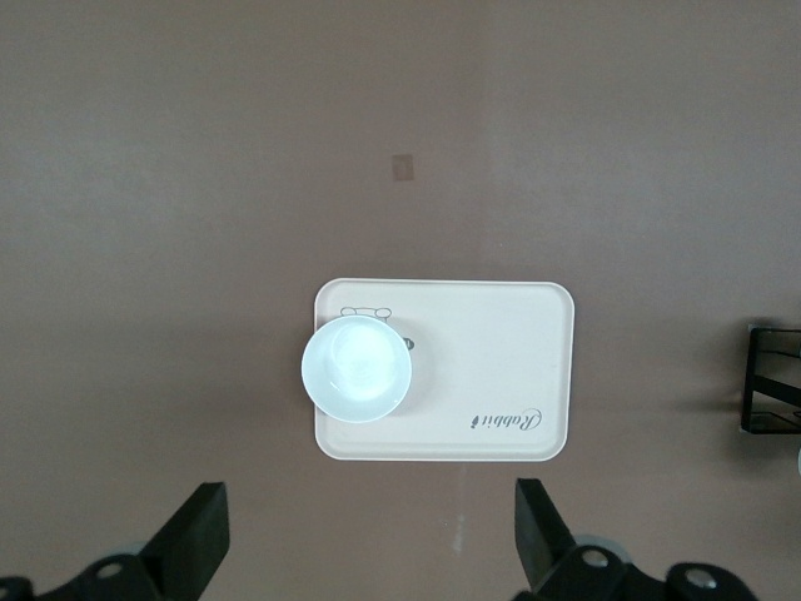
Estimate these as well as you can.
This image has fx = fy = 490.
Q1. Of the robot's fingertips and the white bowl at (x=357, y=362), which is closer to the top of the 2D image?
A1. the white bowl at (x=357, y=362)

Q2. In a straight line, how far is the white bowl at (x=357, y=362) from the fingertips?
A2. roughly 40.4 cm

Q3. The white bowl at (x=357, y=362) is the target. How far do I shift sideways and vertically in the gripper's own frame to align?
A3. 4.5 cm left, 3.9 cm down

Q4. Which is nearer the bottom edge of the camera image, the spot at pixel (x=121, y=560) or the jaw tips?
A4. the spot at pixel (x=121, y=560)

